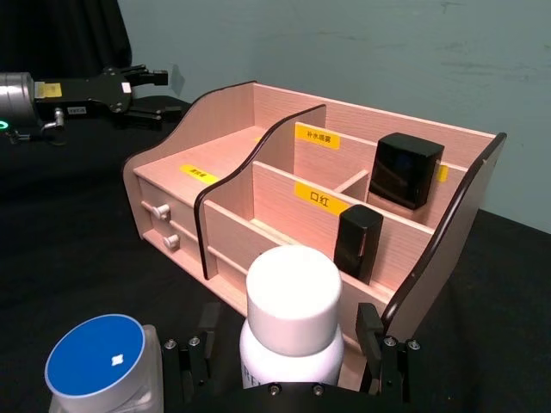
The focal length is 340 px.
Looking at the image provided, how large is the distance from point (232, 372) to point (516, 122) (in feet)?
1.269

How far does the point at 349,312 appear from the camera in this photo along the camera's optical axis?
204 mm

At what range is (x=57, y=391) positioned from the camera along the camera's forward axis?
0.582 ft

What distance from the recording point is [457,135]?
10.98 inches

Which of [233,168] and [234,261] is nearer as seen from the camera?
[234,261]

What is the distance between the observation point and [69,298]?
0.992 ft

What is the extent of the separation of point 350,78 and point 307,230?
0.309m

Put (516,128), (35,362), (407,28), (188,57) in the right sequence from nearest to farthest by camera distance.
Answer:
(35,362)
(516,128)
(407,28)
(188,57)

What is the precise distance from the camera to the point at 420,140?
0.742 ft

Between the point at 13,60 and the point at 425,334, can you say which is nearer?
the point at 425,334

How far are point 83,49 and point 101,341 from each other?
0.924 m

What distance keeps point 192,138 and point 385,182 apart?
22.5 centimetres

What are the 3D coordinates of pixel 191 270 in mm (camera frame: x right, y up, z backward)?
(-79, -62, -328)

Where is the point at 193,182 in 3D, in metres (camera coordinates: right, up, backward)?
(-0.073, 0.022, -0.311)

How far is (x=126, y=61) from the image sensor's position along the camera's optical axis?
0.961 m

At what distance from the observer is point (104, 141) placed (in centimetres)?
60.8

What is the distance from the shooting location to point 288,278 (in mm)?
132

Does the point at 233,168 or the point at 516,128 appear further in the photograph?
the point at 516,128

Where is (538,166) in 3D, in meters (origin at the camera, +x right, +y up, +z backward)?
(0.293, 0.044, -0.371)

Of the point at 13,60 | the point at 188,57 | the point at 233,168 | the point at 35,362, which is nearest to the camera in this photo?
the point at 35,362

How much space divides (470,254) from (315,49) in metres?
0.365

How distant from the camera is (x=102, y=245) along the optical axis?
364mm

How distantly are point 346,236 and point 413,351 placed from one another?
3.10 inches
